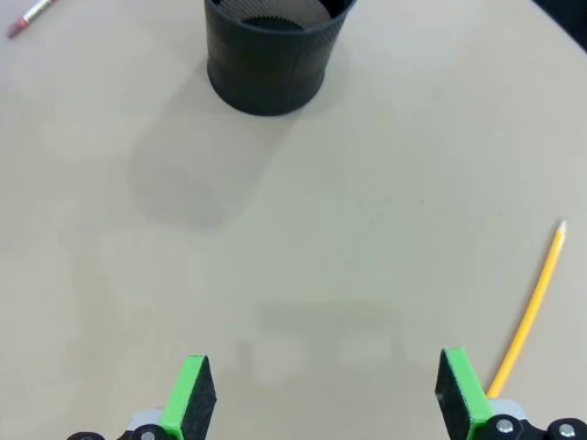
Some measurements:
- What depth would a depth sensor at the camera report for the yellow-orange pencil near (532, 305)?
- The range from the camera to the yellow-orange pencil near (532, 305) is 27.3 cm.
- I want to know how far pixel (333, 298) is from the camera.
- Measured from the camera, pixel (333, 298) is 26.3 cm away.
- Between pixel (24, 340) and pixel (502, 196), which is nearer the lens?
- Between pixel (502, 196) and pixel (24, 340), the lens is nearest to pixel (24, 340).
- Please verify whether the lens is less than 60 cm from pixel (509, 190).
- Yes.
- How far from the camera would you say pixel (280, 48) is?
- The distance from the camera to pixel (280, 48) is 20.1 cm.
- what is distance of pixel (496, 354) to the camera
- The camera sees pixel (496, 354) at a depth of 26.9 cm.
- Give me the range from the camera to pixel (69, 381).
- Measured from the camera, pixel (69, 381) is 23.4 cm away.
